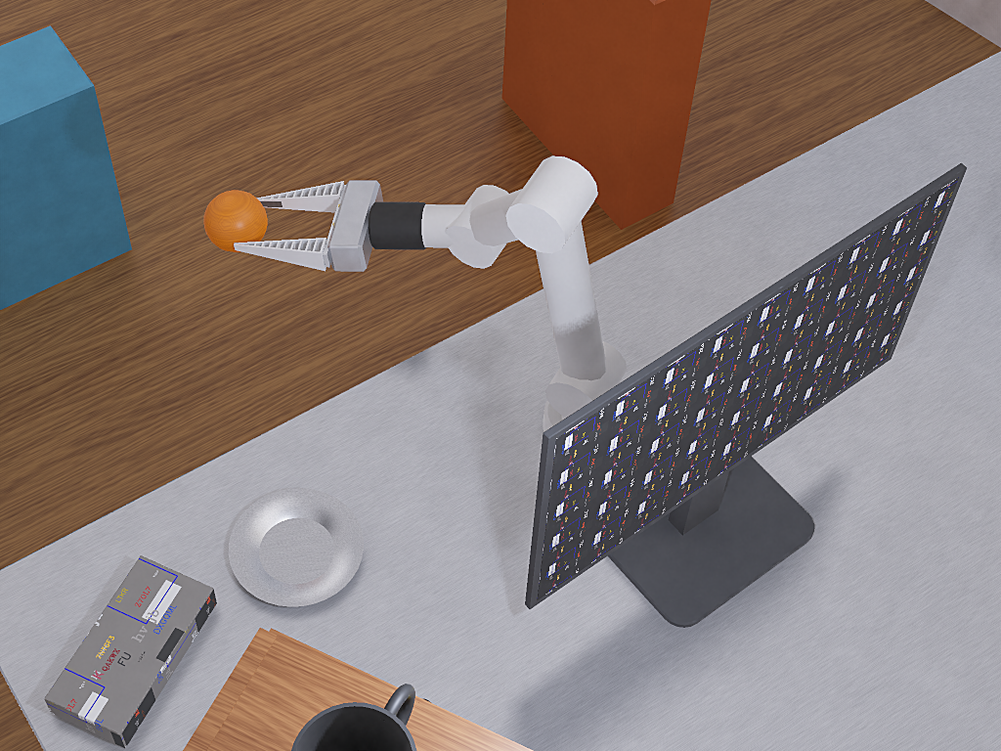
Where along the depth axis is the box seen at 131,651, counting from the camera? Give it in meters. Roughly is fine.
1.8 m.
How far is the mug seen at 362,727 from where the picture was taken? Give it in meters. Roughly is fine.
1.2 m.
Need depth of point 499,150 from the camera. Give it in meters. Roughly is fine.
3.3 m.
